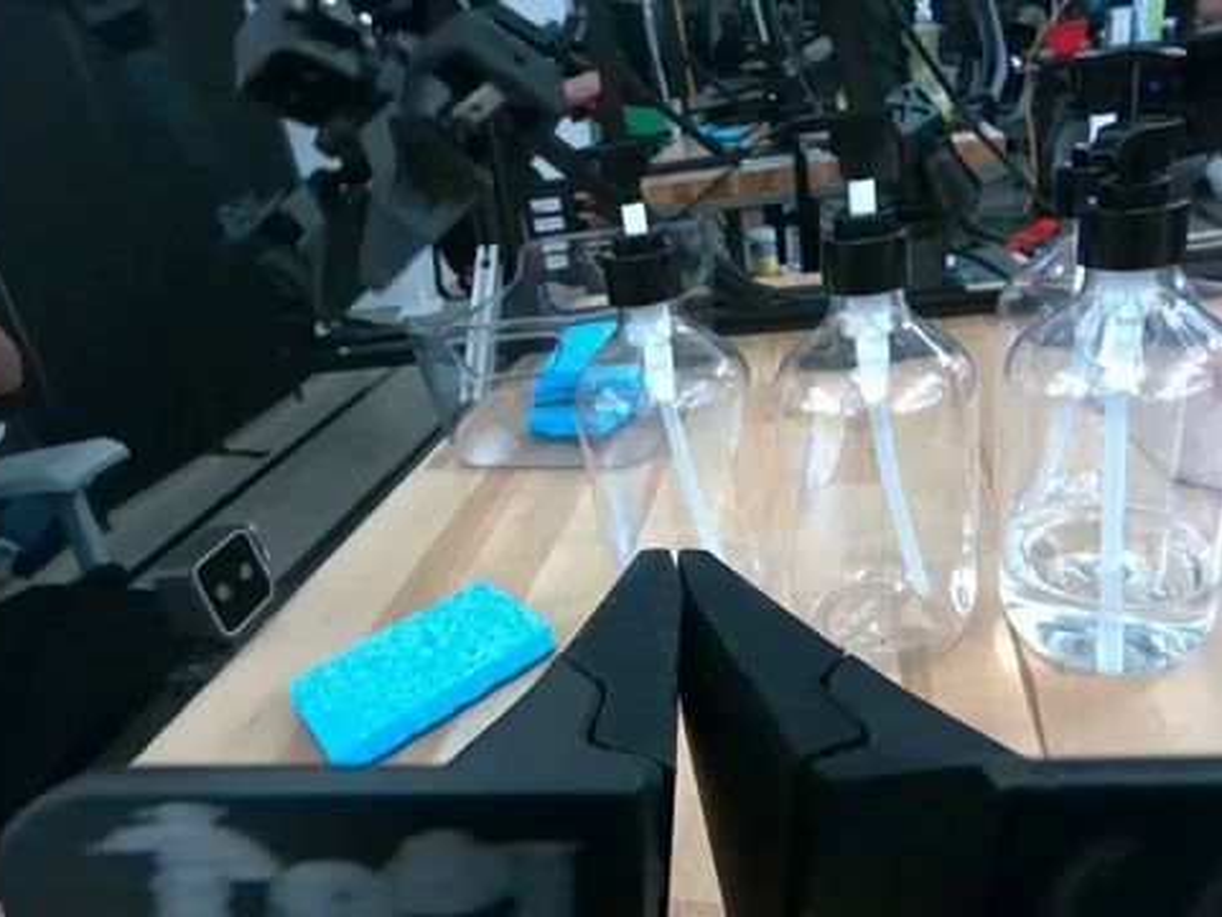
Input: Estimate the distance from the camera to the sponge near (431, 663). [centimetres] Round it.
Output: 35
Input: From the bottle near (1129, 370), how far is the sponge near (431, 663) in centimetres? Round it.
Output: 28
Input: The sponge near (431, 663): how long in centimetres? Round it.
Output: 10
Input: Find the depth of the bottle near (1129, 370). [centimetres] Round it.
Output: 26
